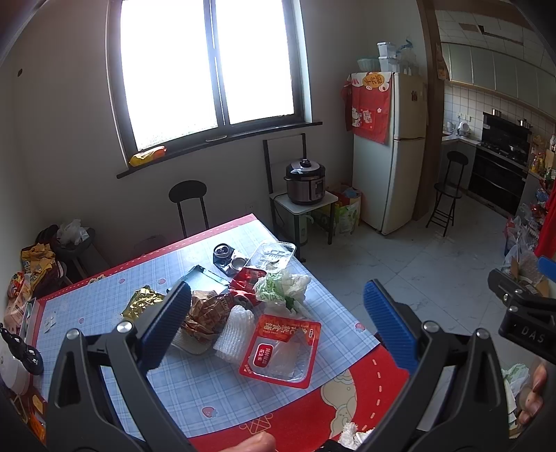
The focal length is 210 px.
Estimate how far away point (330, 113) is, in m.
1.618
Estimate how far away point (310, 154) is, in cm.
172.5
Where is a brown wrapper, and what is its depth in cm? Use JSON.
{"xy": [145, 297], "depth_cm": 49.6}
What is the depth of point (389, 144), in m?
1.355
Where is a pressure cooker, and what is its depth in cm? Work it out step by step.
Location: (304, 178)
Opposite edges: (304, 204), (305, 158)
Size in the image = sqrt((305 - 304)^2 + (204 - 158)^2) = 46 px
Physical size ≈ 31.3 cm
Distance = focal length * physical size / size in the image = 210 * 31.3 / 46 = 142.9 cm
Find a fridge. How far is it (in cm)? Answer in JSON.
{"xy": [386, 171], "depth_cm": 148.0}
